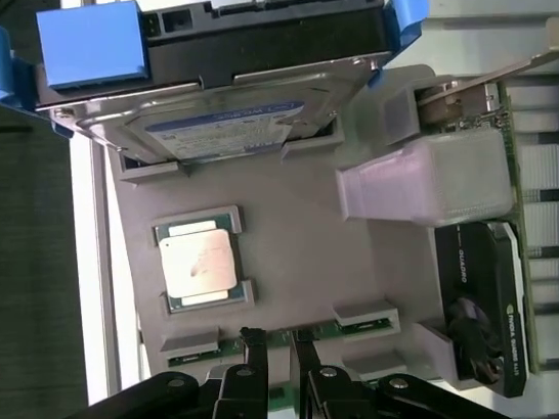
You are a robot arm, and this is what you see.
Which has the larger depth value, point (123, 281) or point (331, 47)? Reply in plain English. Point (123, 281) is further away.
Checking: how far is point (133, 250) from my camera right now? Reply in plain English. Looks like 10.0 inches.
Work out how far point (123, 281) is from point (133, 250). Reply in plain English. It's about 0.9 inches.
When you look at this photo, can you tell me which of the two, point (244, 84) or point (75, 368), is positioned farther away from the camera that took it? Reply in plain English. Point (75, 368) is the more distant one.
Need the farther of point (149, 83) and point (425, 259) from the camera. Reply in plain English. Point (425, 259), by depth.
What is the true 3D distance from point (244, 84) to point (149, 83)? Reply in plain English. Looks like 1.0 inches.
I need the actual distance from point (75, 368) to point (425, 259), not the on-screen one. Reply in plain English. They're about 43.6 inches apart.
